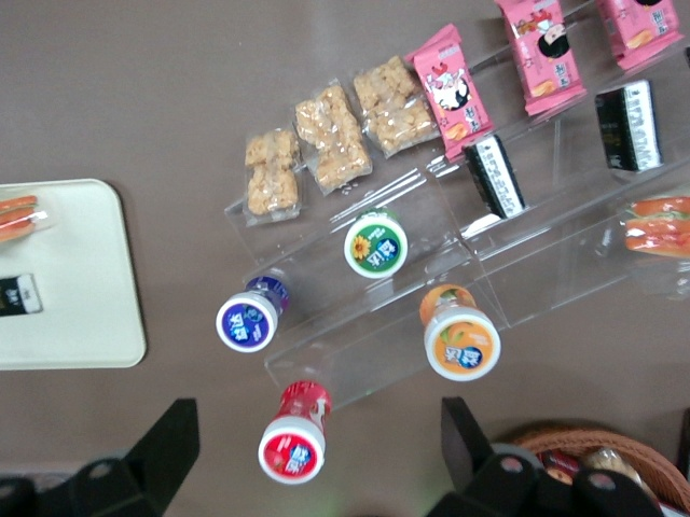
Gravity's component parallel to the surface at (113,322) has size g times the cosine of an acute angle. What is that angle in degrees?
89 degrees.

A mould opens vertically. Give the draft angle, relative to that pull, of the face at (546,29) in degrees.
89 degrees.

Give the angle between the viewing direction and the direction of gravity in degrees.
13 degrees.

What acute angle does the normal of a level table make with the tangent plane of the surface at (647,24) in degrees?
86 degrees.

